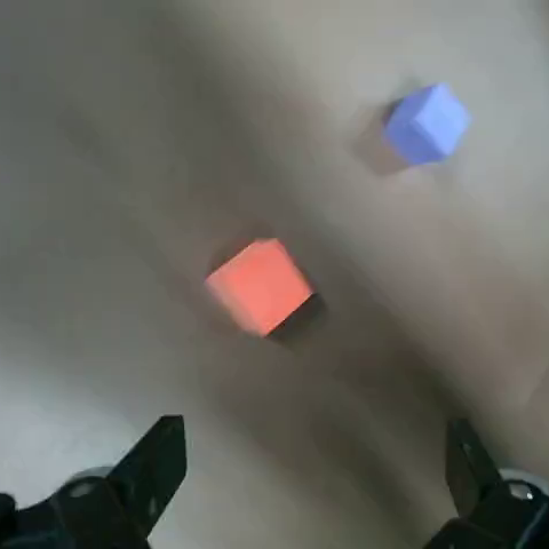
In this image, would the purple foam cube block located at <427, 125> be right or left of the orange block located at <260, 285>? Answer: right
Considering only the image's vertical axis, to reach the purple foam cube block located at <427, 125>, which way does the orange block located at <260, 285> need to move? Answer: up
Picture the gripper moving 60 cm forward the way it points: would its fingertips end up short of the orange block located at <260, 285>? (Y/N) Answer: N
